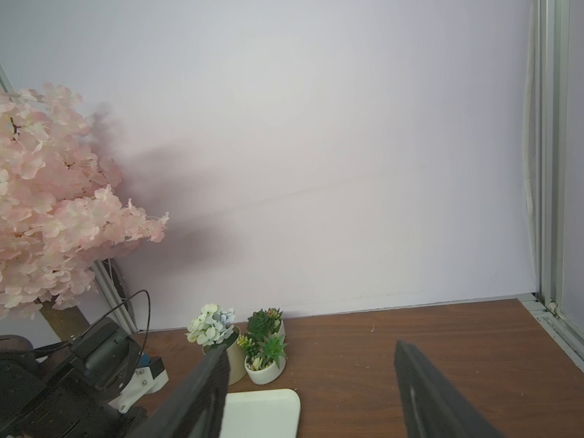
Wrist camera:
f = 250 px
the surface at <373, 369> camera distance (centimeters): 43.4
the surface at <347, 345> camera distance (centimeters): 50.6
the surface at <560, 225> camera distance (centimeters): 41.0
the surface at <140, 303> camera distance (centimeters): 83.6
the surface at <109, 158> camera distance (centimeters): 67.6
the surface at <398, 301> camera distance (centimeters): 57.4
